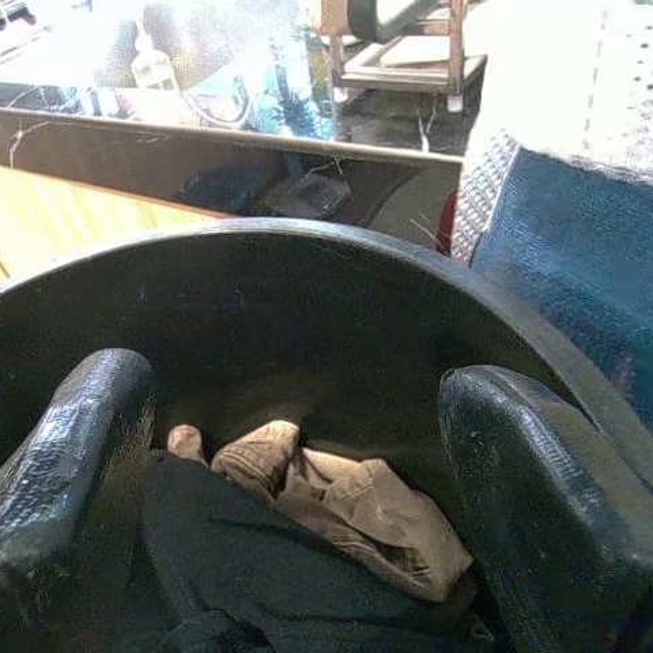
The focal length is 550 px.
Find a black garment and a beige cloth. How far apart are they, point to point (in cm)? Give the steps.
Black garment: at (225, 551), depth ≈ 25.0 cm
Beige cloth: at (351, 502), depth ≈ 27.5 cm
Gap across the image ≈ 6.4 cm
Depth gap = 27.5 - 25.0 = 2.5 cm
Straight-line distance = sqrt(gap across the image^2 + depth gap^2) = sqrt(6.4^2 + 2.5^2) = 6.9 cm
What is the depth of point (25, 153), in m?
0.85
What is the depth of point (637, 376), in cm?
26.5
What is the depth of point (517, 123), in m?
0.24
